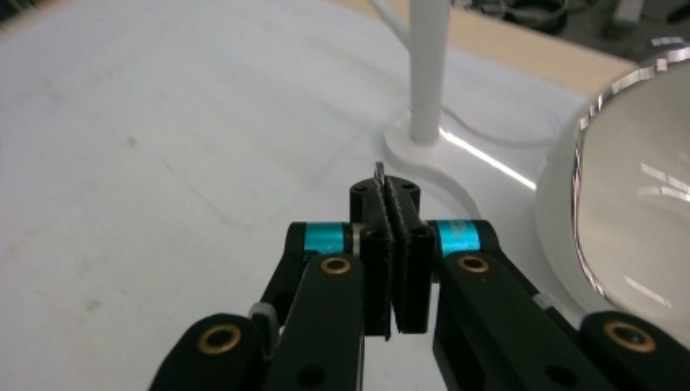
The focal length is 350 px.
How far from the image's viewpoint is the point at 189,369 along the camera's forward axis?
0.168 feet

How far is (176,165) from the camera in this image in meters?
0.288

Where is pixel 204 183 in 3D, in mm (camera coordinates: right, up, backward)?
(-108, 10, -274)

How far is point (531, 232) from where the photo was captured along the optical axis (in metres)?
0.206

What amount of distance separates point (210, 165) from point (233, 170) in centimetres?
2.2

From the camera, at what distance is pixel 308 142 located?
281 millimetres

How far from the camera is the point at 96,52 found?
0.392 metres

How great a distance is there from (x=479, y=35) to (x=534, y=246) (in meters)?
0.233

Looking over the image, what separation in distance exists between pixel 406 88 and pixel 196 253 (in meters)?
0.207

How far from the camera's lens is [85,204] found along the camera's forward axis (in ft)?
0.920

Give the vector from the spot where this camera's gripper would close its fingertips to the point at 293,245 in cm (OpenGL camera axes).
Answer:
(-2.1, -0.4, 2.4)

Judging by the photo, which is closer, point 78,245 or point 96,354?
point 96,354

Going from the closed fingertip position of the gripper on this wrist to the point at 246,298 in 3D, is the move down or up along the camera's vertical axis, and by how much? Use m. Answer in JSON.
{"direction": "down", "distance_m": 0.056}

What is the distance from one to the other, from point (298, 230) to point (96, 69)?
1.341 ft

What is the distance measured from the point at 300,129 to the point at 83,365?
0.214m

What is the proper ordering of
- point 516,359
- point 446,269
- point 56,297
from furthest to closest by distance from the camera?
1. point 56,297
2. point 446,269
3. point 516,359

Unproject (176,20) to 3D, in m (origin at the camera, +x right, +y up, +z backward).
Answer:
(-0.192, 0.203, -0.404)

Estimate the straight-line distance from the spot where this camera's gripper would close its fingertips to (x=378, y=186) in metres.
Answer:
0.012

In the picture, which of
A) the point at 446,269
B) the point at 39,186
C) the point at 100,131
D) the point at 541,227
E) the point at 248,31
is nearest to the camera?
the point at 446,269

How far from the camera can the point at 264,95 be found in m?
0.316

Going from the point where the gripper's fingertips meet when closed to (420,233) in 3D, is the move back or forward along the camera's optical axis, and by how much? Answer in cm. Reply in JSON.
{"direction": "back", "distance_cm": 3.0}

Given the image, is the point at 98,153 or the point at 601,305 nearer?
the point at 601,305

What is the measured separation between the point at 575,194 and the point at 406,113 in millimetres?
146

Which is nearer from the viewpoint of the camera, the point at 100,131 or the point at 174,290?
the point at 174,290

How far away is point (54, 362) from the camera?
217mm

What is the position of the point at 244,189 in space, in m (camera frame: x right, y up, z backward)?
(-0.074, 0.005, -0.266)

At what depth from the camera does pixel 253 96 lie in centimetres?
31.8
